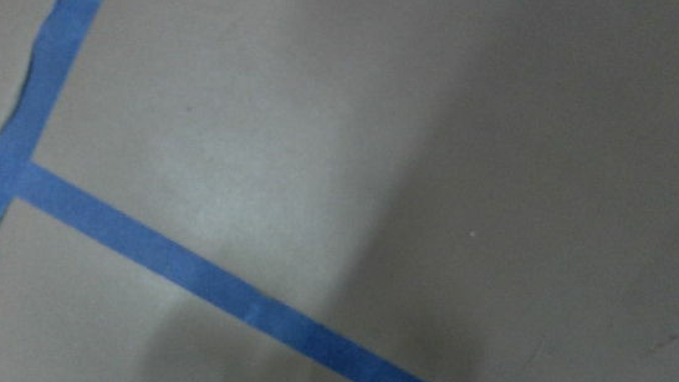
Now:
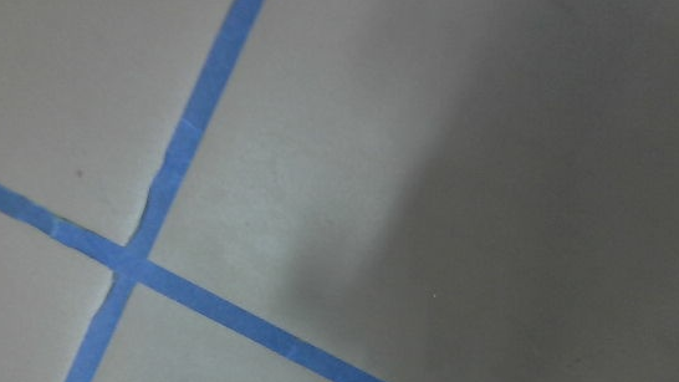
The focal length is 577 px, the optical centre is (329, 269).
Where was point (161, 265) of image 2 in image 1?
[51, 171]
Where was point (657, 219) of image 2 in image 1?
out of view
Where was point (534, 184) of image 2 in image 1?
[636, 66]
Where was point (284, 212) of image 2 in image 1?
[246, 93]
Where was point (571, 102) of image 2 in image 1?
out of view
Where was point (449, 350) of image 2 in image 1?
[486, 318]
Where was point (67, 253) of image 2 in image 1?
out of view
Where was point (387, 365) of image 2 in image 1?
[392, 337]
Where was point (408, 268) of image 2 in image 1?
[433, 191]
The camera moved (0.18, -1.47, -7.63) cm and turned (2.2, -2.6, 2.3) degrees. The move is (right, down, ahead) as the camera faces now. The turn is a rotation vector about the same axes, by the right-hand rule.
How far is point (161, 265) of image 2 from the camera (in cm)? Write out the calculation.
Same point in image 1: (51, 171)
Lens distortion: small
With the camera's turn undone = (51, 171) rotated by (-2.2, 2.6, -2.3) degrees = (81, 206)
Disparity in x = 81 - 161 = -80 px
Pixels from centre = 81 - 329 = -248 px
Depth = (focal length · move right - pixels from centre · move ahead) / disparity = (577 · 0.18 - (-248) · (-7.63)) / (-80) = (103.86 - 1892.24) / (-80) = -1788.38 / (-80) = 22.4 cm
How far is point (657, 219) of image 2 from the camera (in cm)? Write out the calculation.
Same point in image 1: out of view, so can't triangulate
Depth by eye ≈ 21.0 cm
